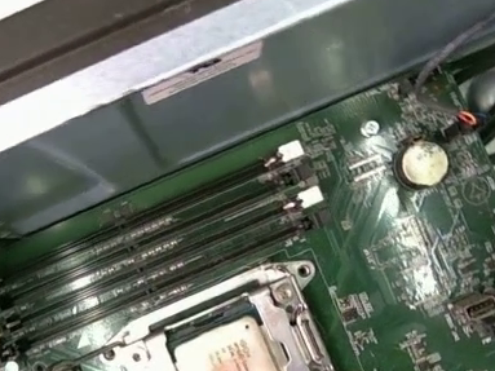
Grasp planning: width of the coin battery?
2.3cm.
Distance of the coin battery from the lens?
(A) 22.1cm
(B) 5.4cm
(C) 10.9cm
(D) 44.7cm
A
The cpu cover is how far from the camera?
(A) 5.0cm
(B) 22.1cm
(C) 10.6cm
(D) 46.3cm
B
